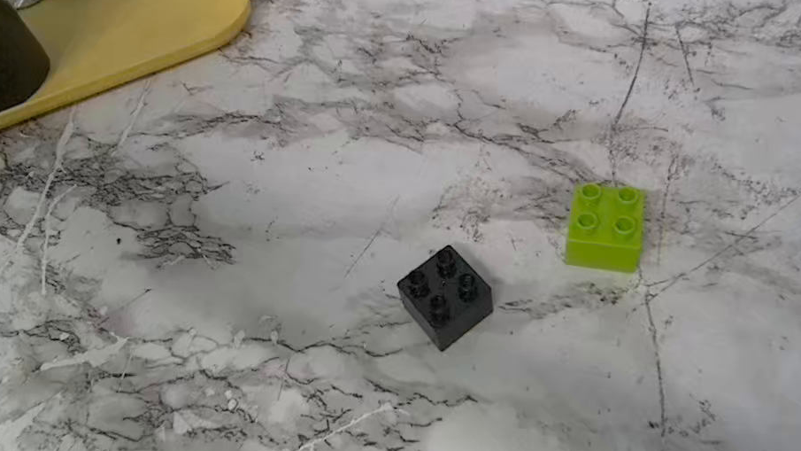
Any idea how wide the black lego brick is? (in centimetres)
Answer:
Around 3.4 cm.
